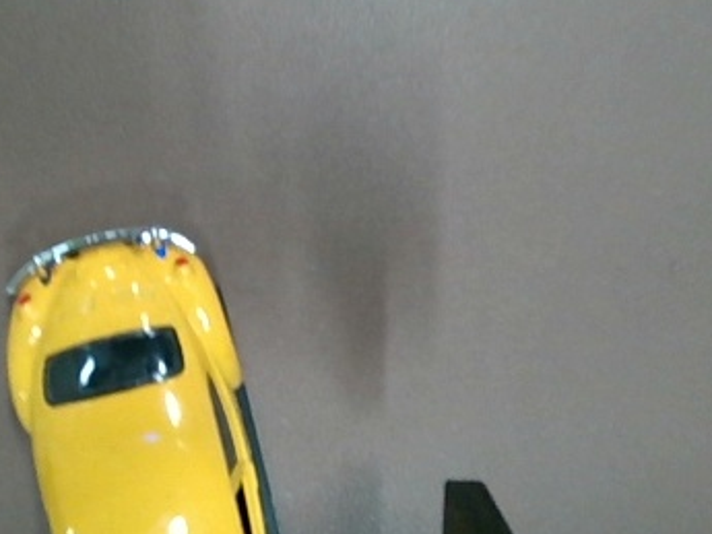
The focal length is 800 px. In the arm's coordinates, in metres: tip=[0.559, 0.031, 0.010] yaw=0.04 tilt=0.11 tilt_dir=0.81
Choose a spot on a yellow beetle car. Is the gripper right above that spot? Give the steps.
Yellow beetle car: at (151, 485)
Where the gripper would land: (216, 497)
Gap right in the image ~ -0.012 m
Gap up in the image ~ 0.008 m
Image right, in the arm's axes = (cos(yaw), sin(yaw)) = (cos(0.04), sin(0.04)) = (0.999, 0.040)
Image up, in the arm's axes = (-sin(yaw), cos(yaw)) = (-0.040, 0.999)
Move = gap right * image right + gap up * image up = -0.012 * (0.999, 0.040) + 0.008 * (-0.040, 0.999) = (-0.012, 0.008) m
Goal = tip + move = (0.559, 0.031) + (-0.012, 0.008) = (0.547, 0.039) m
Distance to move = sqrt((-0.012)**2 + 0.008**2) = 0.014 m
Lined up (within 0.02 m)? 0.014 < 0.02, so yes
